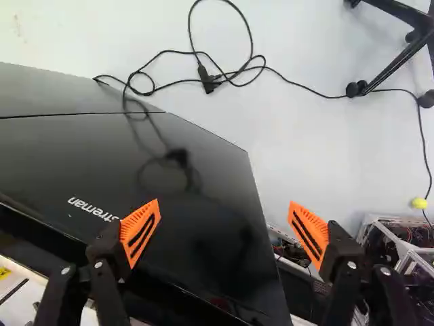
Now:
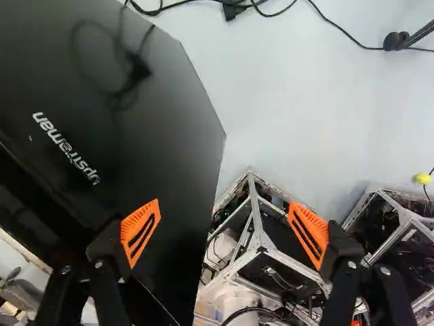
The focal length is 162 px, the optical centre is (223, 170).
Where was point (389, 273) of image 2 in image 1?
on the gripper
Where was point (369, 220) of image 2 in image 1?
[373, 252]
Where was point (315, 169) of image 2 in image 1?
[308, 204]
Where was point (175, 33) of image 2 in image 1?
[167, 106]
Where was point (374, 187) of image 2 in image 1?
[371, 218]
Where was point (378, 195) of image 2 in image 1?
[375, 226]
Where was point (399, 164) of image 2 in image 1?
[391, 191]
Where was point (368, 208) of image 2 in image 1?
[369, 239]
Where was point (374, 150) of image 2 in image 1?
[362, 181]
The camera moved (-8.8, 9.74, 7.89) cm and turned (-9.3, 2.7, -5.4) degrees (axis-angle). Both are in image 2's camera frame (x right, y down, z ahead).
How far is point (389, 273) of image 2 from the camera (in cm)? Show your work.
In image 1: it moves with the camera, so can't triangulate
Depth ≈ 9.5 cm
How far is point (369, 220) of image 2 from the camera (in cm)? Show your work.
In image 1: (373, 252)
Lens distortion: small
With the camera's turn undone = (373, 252) rotated by (9.3, -2.7, 5.4) degrees = (344, 230)
Parallax in x = 344 - 369 = -25 px
Pixels from centre = 344 - 223 = 121 px
Depth = (focal length * move right - pixels from centre * move ahead) / parallax = (162 * (-8.8) - 121 * 7.89) / (-25) = (-1425.6 - 954.69) / (-25) = -2380.29 / (-25) = 95.2 cm
